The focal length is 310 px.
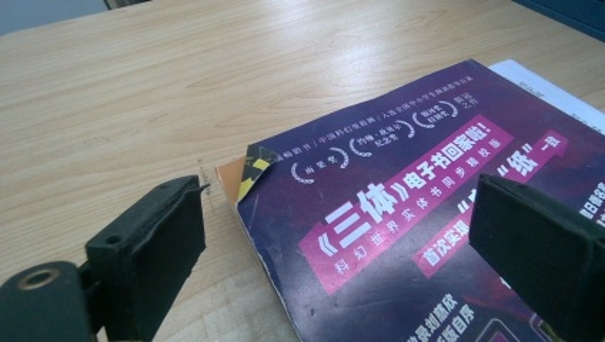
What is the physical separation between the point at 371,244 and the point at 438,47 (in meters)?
0.209

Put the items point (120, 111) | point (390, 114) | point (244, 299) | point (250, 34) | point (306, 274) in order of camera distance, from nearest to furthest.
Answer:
1. point (306, 274)
2. point (244, 299)
3. point (390, 114)
4. point (120, 111)
5. point (250, 34)

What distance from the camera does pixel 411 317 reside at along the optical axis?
0.363ft

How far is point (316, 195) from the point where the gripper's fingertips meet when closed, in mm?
29

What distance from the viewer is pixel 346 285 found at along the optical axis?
11.8 cm

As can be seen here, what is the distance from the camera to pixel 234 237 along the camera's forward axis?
162 millimetres

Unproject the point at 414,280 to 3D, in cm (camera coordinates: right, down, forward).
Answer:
(4.3, 4.2, 11.9)

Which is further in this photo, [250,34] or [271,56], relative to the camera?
[250,34]

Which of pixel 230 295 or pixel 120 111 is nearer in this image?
pixel 230 295

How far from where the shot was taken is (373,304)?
4.47 inches

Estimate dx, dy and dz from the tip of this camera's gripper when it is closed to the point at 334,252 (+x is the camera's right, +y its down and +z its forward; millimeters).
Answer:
(3, 26, 12)

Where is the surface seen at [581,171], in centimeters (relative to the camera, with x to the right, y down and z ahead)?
(13.3, 0.0, 14.7)

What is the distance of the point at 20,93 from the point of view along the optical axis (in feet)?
0.818

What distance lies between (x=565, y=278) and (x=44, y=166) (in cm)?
26.0

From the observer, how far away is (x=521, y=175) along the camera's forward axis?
14.7 cm

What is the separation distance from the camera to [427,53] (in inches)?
10.13

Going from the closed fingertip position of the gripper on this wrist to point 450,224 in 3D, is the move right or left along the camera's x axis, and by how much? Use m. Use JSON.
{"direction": "right", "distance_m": 0.054}

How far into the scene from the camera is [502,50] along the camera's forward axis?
0.255 m

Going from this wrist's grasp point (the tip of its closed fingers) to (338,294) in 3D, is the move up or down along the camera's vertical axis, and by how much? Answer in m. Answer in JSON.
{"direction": "down", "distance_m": 0.039}

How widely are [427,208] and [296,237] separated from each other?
6.0 cm

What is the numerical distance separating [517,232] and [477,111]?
13.1 cm

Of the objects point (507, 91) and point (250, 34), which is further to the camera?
point (250, 34)

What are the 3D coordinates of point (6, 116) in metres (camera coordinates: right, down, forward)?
(-0.224, -0.042, 0.233)

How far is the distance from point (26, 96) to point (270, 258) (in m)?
0.260

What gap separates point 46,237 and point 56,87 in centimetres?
14.8

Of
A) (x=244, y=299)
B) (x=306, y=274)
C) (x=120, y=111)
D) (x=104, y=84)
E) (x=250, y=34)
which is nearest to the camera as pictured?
(x=306, y=274)

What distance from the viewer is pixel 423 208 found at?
138 mm
